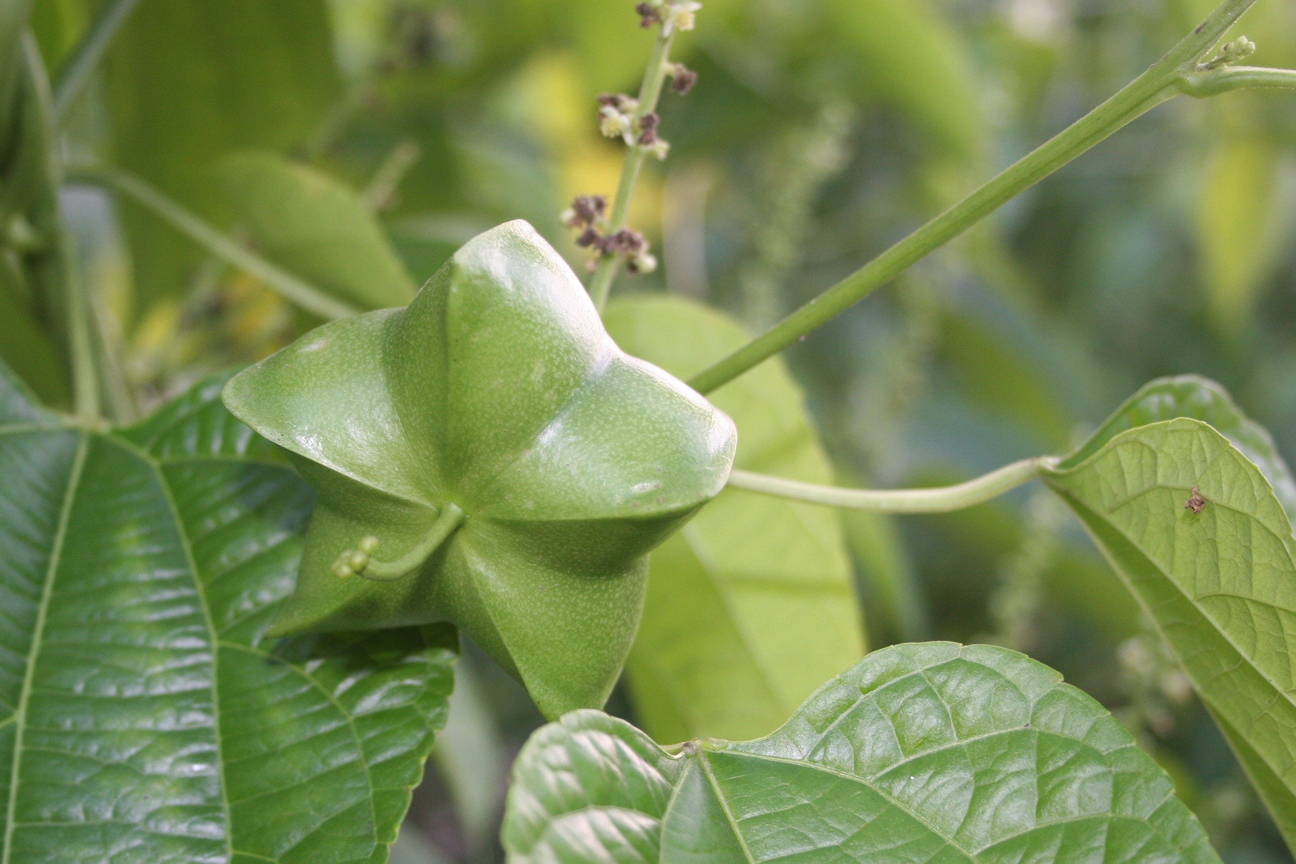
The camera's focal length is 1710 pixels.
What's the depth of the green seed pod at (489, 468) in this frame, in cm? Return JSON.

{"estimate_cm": 14.6}

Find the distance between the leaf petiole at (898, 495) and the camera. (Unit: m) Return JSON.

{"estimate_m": 0.175}

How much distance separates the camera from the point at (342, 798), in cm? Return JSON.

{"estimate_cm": 15.7}

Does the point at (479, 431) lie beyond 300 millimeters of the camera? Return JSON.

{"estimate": false}

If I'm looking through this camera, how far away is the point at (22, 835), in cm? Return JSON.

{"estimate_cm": 15.7}

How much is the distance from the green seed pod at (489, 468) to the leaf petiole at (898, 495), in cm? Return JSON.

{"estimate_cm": 5.1}

